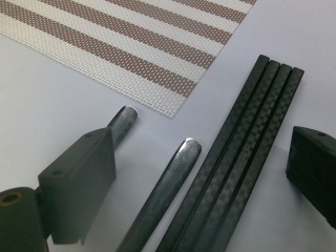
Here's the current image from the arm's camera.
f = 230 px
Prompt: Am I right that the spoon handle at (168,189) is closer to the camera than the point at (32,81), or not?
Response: Yes.

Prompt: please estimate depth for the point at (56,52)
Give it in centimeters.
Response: ~14 centimeters.

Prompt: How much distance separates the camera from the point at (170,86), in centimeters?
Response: ~13 centimeters.

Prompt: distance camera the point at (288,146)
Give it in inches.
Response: ~4 inches.

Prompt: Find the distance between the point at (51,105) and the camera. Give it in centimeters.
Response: ~13 centimeters.

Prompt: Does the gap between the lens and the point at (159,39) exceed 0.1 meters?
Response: Yes.

